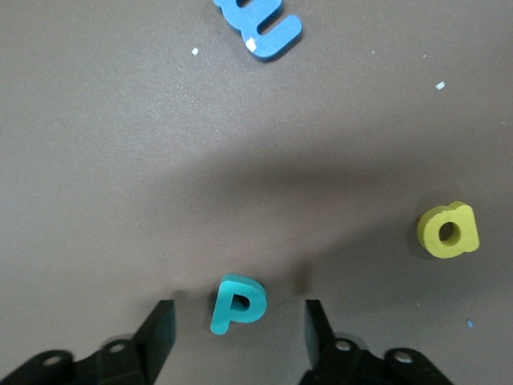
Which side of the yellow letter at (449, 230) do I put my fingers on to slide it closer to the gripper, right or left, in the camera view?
right
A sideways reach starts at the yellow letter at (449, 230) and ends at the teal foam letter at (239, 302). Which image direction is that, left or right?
left
